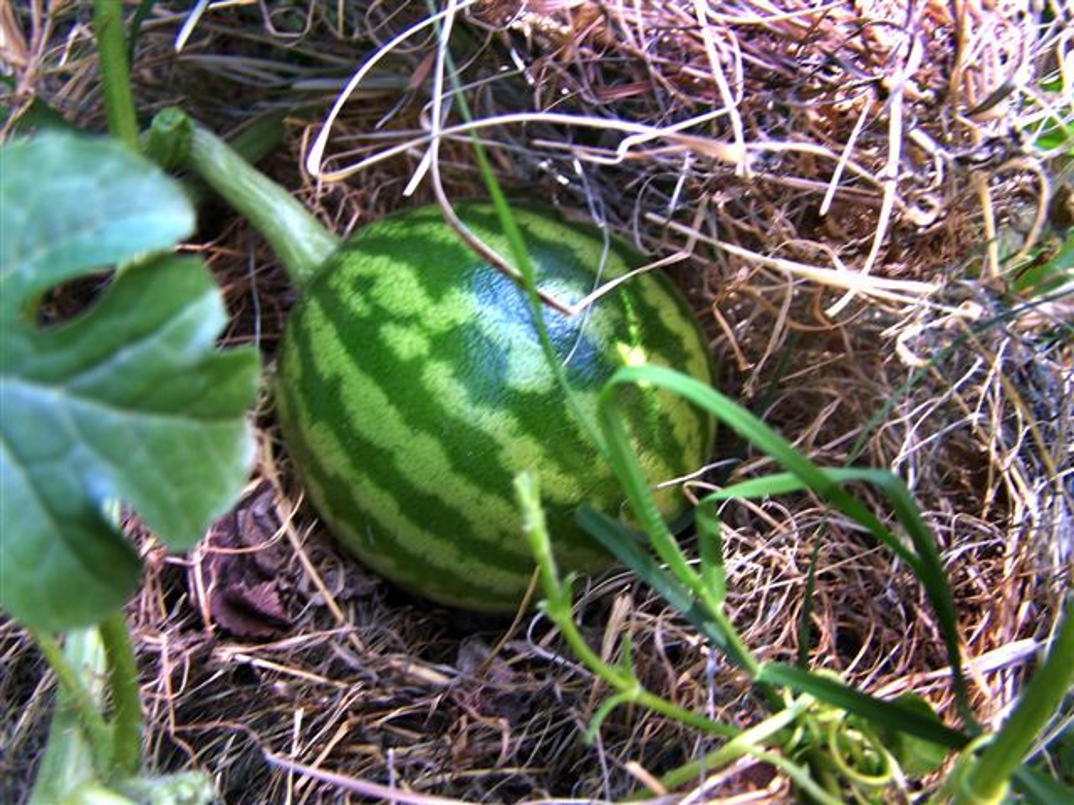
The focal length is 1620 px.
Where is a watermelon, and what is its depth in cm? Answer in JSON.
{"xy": [475, 396], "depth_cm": 36.3}
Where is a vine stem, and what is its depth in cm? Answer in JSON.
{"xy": [123, 693], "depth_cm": 33.6}
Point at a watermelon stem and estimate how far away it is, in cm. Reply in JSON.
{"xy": [250, 195], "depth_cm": 41.5}
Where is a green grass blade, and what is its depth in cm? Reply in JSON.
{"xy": [808, 480], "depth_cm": 31.3}
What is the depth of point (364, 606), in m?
0.404
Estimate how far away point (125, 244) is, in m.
0.283
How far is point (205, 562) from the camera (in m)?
0.395
